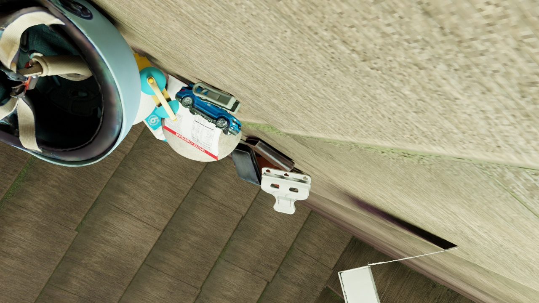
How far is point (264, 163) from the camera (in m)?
1.079
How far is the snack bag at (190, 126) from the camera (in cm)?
72.0
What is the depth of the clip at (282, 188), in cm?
99.0
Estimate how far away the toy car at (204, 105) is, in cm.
62.7
